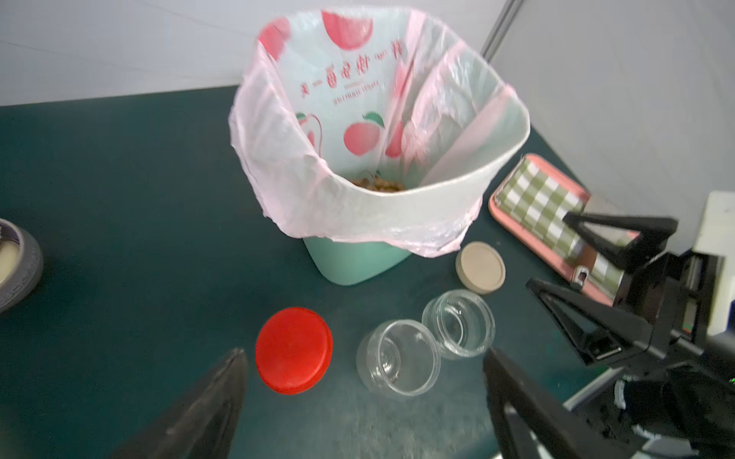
Q1. How far in front of the tool tip does the red screw lid at 293,350 sit along the gripper's axis, ignoring sideways offset?
A1. about 94 mm

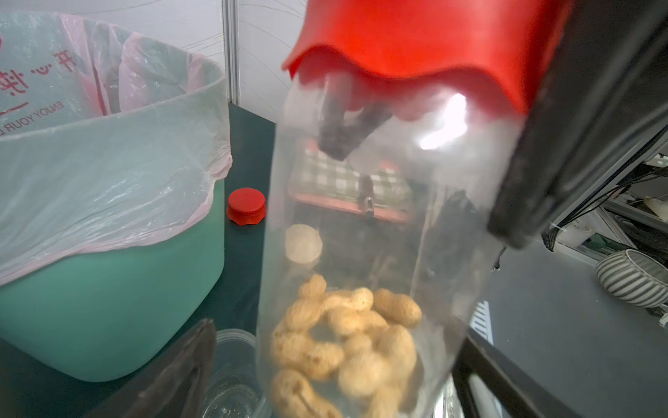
Q2. How far in front of the tool tip does the lined green bin at 108,289 sit along the gripper's axis, ignoring sideways offset?
A2. about 60 mm

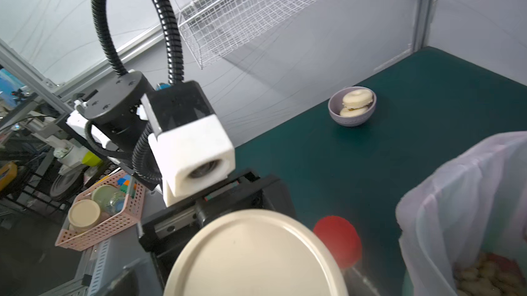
Q3. How far in front of the tool tip does the pink bag at 448,189 sit along the gripper's axis, ignoring sideways offset?
A3. about 101 mm

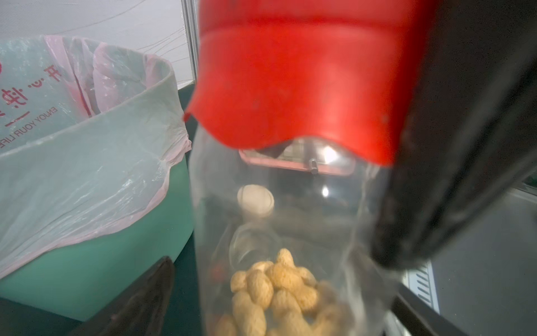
Q4. How far in front of the tool tip does the bin at 86,262 sit along the gripper's axis, ignoring sideways offset?
A4. about 41 mm

